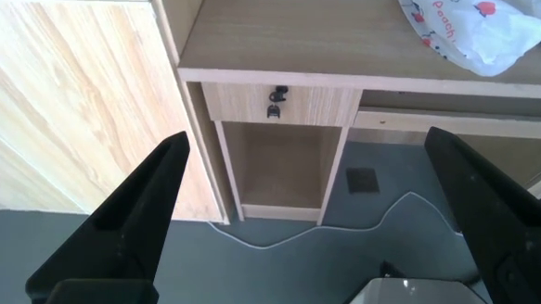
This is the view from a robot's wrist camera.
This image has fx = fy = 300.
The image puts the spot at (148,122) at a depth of 63.6 centimeters.
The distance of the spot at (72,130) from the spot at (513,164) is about 115.2 centimeters.
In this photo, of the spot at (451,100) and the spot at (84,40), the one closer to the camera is the spot at (84,40).
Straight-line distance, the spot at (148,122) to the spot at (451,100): 63.0 centimeters.
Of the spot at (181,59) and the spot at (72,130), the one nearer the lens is the spot at (181,59).
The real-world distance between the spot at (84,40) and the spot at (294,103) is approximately 36.9 centimeters.
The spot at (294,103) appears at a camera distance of 59.1 centimeters.
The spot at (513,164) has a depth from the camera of 84.8 centimeters.
